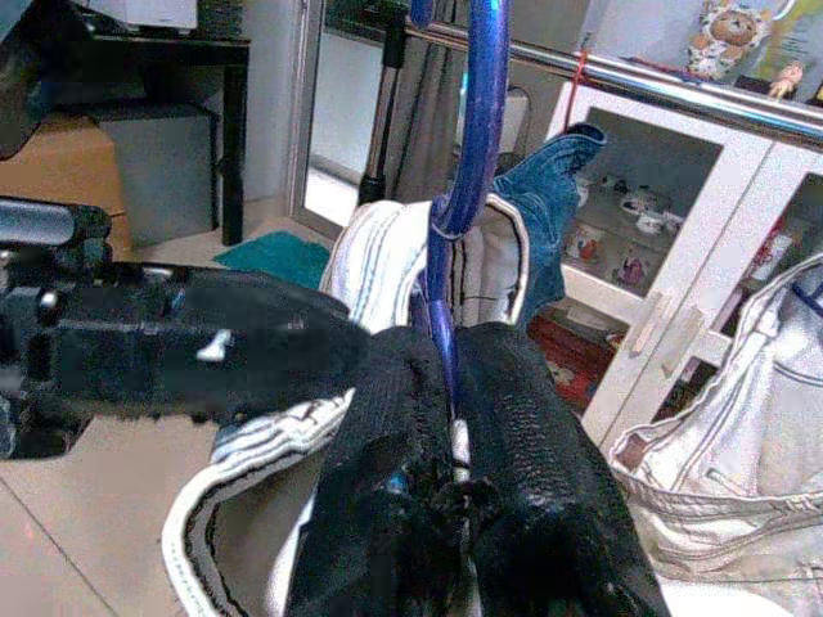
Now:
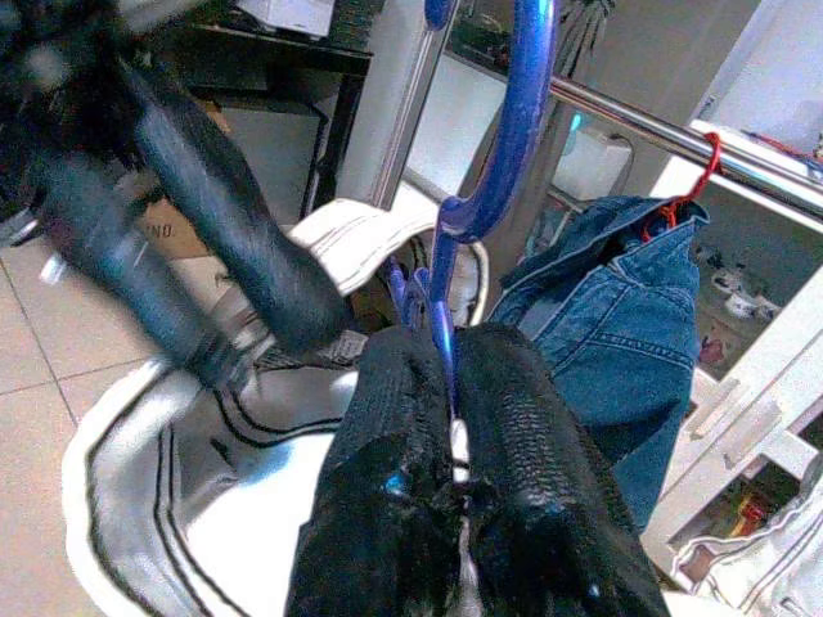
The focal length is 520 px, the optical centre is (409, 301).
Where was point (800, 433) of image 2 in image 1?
[722, 329]
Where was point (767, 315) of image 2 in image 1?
[674, 228]
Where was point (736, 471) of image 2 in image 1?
[674, 378]
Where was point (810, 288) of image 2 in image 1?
[706, 194]
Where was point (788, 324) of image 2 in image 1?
[694, 231]
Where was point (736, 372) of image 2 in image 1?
[657, 286]
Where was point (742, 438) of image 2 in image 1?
[674, 346]
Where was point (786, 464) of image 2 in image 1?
[715, 361]
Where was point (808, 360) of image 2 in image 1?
[716, 261]
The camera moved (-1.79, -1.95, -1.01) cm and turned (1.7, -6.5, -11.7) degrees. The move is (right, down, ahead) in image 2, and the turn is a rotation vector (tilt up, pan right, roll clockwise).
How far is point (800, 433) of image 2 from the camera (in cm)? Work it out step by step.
Match in image 1: (722, 329)
Lens distortion: small
Without the rotation = (722, 329) rotated by (-1.7, 6.5, 11.7) degrees = (794, 422)
Disparity in y = 422 − 433 = -11 px
Pixels from centre = 422 − 301 = 121 px
Depth = (focal length × move down − pixels from centre × move ahead) / disparity = (520 × (-1.95) − 121 × (-1.01)) / (-11) = (-1014 − (-122.21)) / (-11) = -891.79 / (-11) = 81.1 cm
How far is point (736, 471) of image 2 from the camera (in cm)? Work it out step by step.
Match in image 1: (674, 378)
Lens distortion: small
Without the rotation = (674, 378) rotated by (-1.7, 6.5, 11.7) degrees = (730, 462)
Disparity in y = 462 − 471 = -9 px, too small to triangulate
Depth by eye ≈ 87.1 cm
